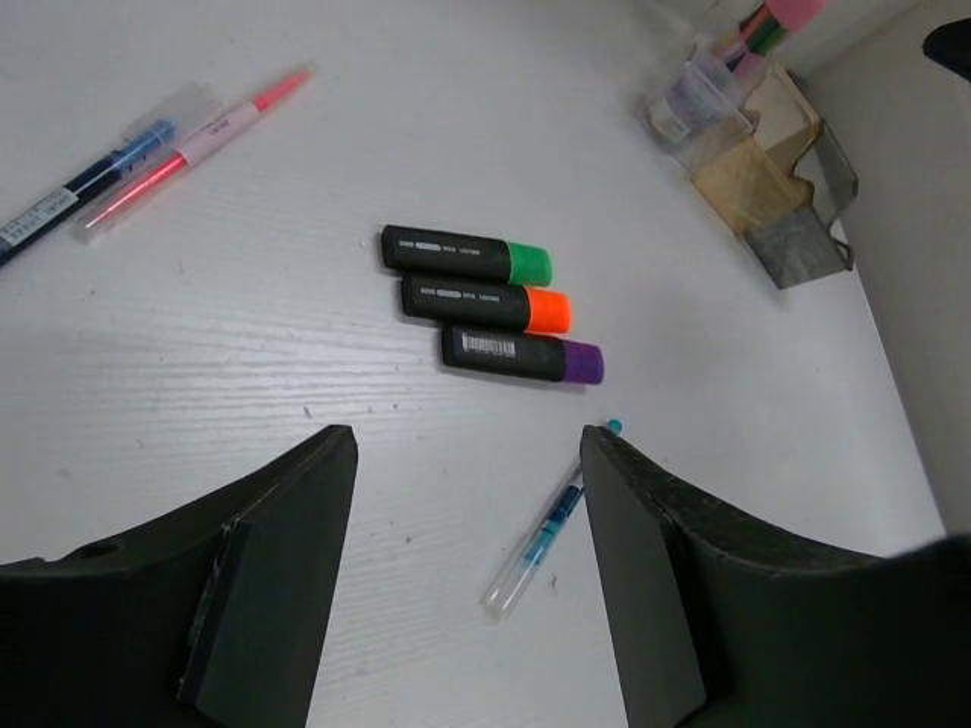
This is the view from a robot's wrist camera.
In this frame rotated by 180 degrees, is the dark blue pen at 76,190 to the right or left of the thin blue-white pen at 543,528?
Right.

Rotate this image 180 degrees: would the pink-red pen at 197,144 then appear higher than the thin blue-white pen at 543,528?
No.

To tow the pink-red pen at 197,144 over to the purple marker at 521,354, which way should the robot drag it, left or right?
Right.

Listing the pink-red pen at 197,144 and the purple marker at 521,354 by position from left to right, someone accidentally reversed the order. Which ended up first, the purple marker at 521,354 or the pink-red pen at 197,144?
The purple marker.

If the dark blue pen at 76,190 were knocked directly away from the green marker at 463,254, would it slide toward the left or right edge of the picture?
Left.

